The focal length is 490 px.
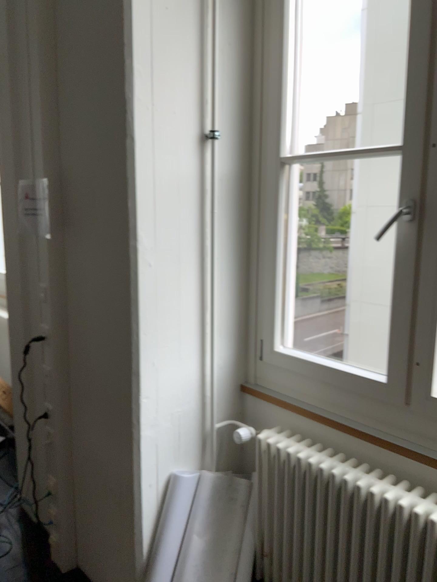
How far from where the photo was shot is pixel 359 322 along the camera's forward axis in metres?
3.43

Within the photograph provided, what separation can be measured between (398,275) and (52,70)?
1495mm

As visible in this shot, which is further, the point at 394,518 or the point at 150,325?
the point at 150,325

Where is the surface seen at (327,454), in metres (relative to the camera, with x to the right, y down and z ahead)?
(0.38, 0.58, 1.68)

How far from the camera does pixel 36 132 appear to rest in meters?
2.15

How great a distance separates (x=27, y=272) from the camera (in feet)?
7.90

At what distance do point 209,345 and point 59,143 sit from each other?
995 millimetres

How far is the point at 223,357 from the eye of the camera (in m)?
1.92

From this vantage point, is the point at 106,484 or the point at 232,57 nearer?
the point at 232,57

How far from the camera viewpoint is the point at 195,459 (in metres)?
1.90

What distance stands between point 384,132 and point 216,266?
0.78m

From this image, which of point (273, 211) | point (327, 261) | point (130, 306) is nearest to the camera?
point (130, 306)

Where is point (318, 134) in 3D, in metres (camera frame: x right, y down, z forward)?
(0.44, -0.65, 2.12)

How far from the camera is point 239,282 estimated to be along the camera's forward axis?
6.33 feet

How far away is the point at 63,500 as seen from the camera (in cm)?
229

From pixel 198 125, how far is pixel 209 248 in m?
0.43

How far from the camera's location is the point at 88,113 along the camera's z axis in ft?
5.94

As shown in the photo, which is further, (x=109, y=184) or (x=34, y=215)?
(x=34, y=215)

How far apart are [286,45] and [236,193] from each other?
0.58 meters

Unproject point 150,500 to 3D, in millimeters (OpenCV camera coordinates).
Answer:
(-245, 785, 1783)

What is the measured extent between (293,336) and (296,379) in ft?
1.00

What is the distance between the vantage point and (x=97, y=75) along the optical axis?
1.74 metres

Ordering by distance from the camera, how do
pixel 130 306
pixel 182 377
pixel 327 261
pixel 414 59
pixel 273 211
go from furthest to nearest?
pixel 327 261 > pixel 273 211 > pixel 182 377 > pixel 130 306 > pixel 414 59
